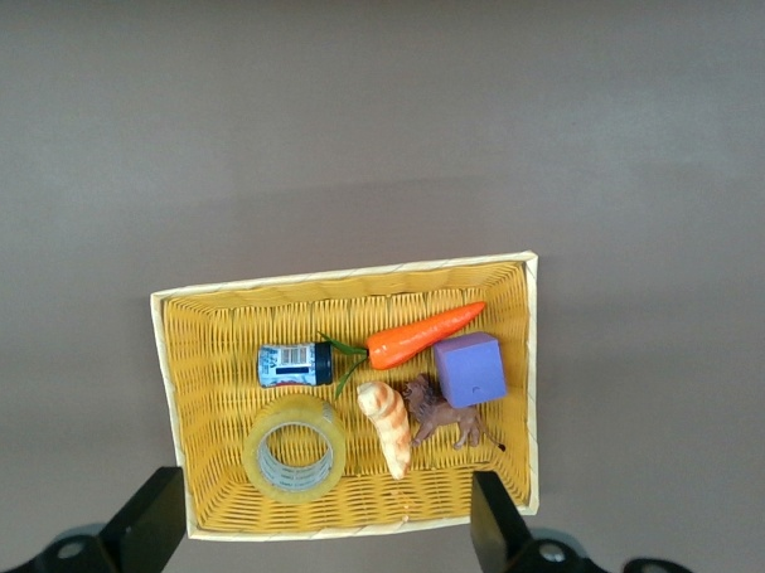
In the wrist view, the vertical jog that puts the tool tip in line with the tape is 7 in down.
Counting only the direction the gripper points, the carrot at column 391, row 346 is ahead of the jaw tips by 14 in.
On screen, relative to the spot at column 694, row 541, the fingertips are higher.
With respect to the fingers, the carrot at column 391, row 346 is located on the right.
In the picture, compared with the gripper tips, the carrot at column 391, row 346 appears higher.
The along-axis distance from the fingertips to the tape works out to 14 in.
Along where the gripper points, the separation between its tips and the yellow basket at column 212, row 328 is 15 in.
